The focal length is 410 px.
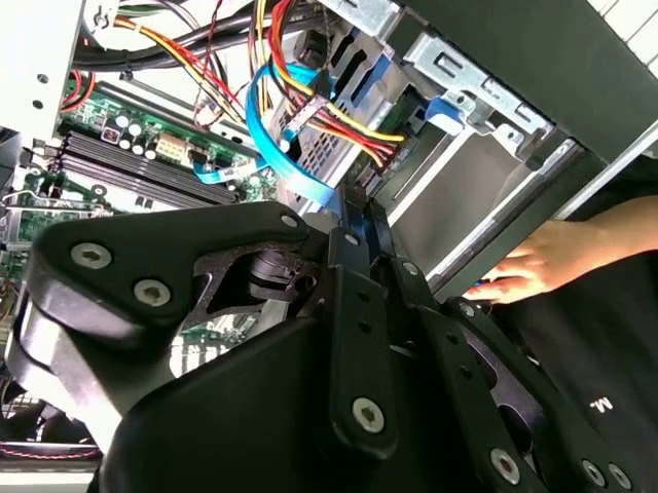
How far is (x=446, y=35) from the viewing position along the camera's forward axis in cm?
13.8

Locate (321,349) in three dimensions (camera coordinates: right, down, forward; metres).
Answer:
(-0.001, 0.021, 0.082)

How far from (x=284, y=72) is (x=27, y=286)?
119mm

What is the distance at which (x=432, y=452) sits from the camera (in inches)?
2.85

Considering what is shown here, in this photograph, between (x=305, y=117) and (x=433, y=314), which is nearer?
(x=433, y=314)

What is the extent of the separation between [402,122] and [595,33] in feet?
0.25

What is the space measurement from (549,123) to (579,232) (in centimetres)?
36.5

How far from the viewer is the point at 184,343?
0.45 metres

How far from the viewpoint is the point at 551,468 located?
0.08 metres

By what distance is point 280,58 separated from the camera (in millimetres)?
155

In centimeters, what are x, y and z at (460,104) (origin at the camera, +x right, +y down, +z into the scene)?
(5.6, -6.0, 17.2)

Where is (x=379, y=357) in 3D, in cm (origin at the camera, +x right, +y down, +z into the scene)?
(1.0, 2.2, 7.8)

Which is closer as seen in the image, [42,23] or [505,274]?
[42,23]

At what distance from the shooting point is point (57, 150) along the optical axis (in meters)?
0.28

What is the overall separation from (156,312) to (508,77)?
0.15 meters

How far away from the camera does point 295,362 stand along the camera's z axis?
3.06 inches

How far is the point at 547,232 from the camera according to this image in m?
0.46

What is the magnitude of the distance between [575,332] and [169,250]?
67.2 centimetres

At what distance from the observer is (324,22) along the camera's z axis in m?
0.22

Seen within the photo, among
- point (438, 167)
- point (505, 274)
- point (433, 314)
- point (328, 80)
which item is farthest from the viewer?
point (505, 274)

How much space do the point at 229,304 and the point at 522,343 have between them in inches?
26.33

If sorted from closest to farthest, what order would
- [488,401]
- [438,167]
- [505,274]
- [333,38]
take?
[488,401] → [438,167] → [333,38] → [505,274]

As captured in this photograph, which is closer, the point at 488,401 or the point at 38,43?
the point at 488,401
